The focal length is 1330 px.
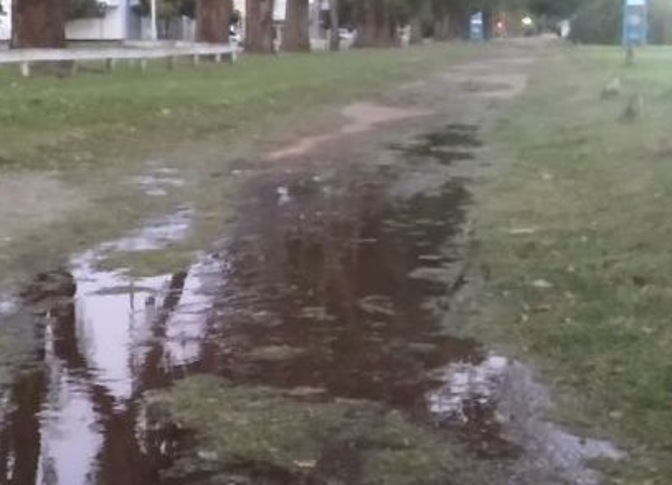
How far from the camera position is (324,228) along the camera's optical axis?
10.3 meters

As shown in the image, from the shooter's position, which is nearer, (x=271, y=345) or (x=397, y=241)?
(x=271, y=345)

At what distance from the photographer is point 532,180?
13.2 m

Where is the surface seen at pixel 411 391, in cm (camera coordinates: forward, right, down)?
(579, 33, 65)

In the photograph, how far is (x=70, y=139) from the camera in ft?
47.6

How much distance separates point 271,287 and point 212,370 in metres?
1.97

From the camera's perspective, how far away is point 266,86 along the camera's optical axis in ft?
76.9

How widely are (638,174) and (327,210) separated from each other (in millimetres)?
3112

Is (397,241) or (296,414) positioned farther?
(397,241)

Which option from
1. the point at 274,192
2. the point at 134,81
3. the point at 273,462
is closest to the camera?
the point at 273,462

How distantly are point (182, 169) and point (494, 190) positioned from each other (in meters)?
3.29

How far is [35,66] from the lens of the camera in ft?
78.8

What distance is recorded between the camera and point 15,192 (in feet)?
37.5

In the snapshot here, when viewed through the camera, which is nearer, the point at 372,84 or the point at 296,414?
the point at 296,414

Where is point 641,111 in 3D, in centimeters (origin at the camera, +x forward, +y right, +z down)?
(1932, 434, -186)

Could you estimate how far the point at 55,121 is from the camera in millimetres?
15470

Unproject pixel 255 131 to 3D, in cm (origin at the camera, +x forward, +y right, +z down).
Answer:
(1754, -107, -147)

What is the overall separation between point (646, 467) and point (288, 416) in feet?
4.66

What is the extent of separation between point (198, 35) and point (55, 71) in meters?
9.88

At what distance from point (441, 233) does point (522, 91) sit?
1794 cm

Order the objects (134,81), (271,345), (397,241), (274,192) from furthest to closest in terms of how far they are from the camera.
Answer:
(134,81) → (274,192) → (397,241) → (271,345)

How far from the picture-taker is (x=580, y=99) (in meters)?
23.8

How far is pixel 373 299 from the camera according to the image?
7.77m
